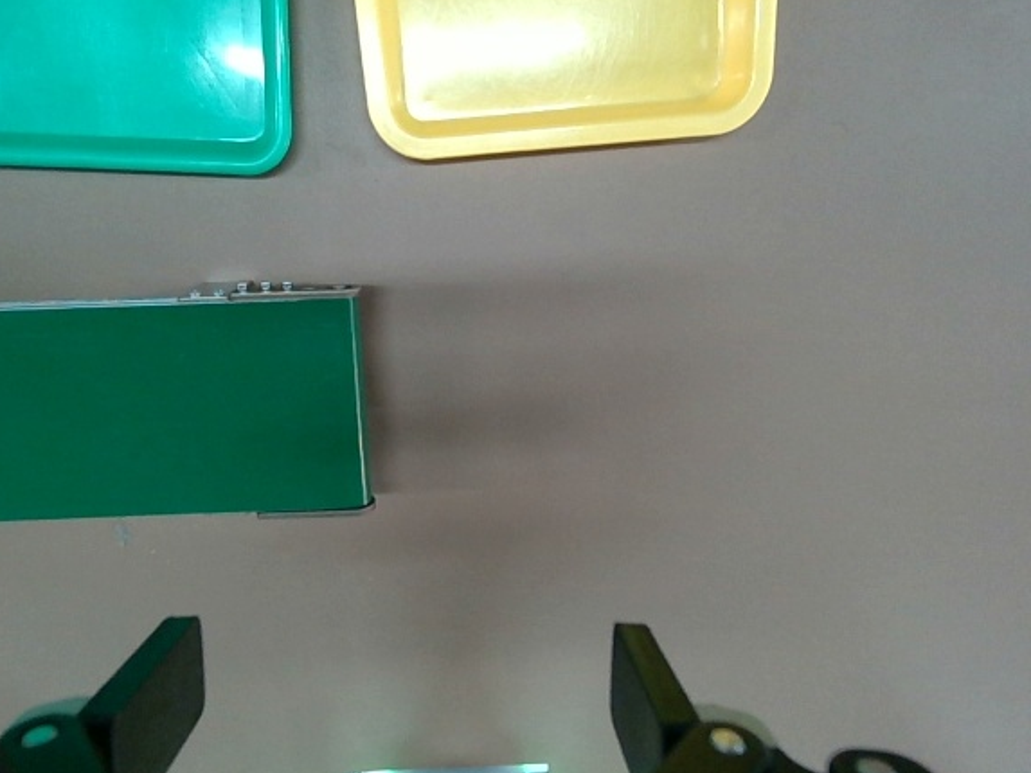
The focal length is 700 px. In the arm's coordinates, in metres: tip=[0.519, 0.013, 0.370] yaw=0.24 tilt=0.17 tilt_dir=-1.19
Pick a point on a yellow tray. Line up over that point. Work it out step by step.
Yellow tray: at (497, 51)
Going straight down, the gripper lands at: (427, 328)
Gap right in the image ≈ 0.052 m
Gap up in the image ≈ 0.189 m
Image right, in the arm's axes = (cos(yaw), sin(yaw)) = (cos(0.24), sin(0.24)) = (0.971, 0.238)
Image up, in the arm's axes = (-sin(yaw), cos(yaw)) = (-0.238, 0.971)
Move = gap right · image right + gap up · image up = 0.052 · (0.971, 0.238) + 0.189 · (-0.238, 0.971) = (0.006, 0.196) m
Goal = tip + move = (0.519, 0.013) + (0.006, 0.196) = (0.525, 0.209) m
Length of the move = √(0.006² + 0.196²) = 0.196 m
Lined up already (within 0.02 m)? 0.196 ≥ 0.02, so no
